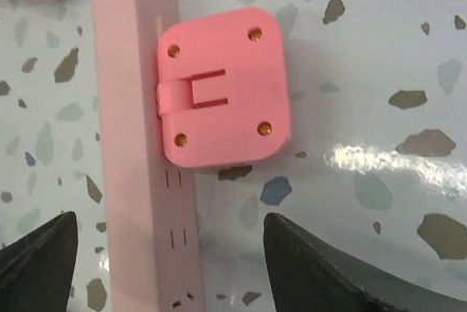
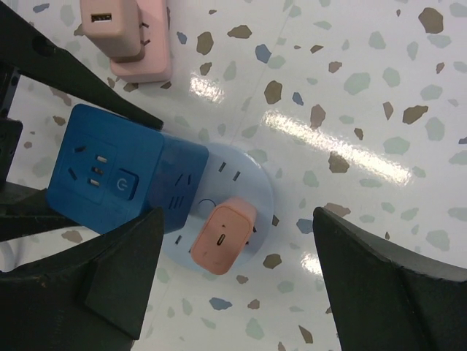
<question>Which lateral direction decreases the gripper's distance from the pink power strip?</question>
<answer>left</answer>
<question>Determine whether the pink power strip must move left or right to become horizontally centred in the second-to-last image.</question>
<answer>right</answer>
